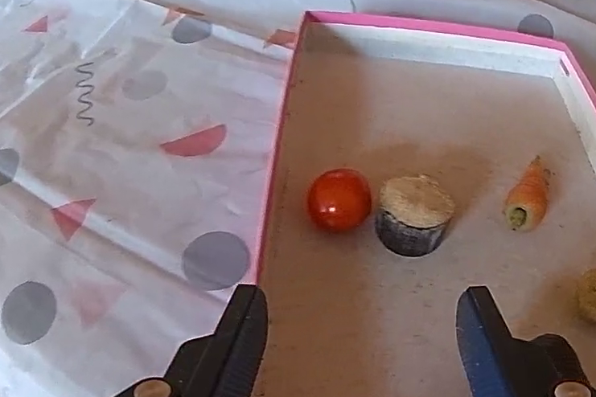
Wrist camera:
**Question:** How wide is the tomato at x=339, y=200 from the gripper's point of view?
**Answer:** 1.1 in wide.

**Question:** How far is the tomato at x=339, y=200 from where the picture was taken?
**Answer:** Roughly 8.5 in from the viewpoint.

**Question:** I'm wondering how far the tomato at x=339, y=200 is from the small carrot at x=526, y=200.
**Answer:** About 3.6 in.

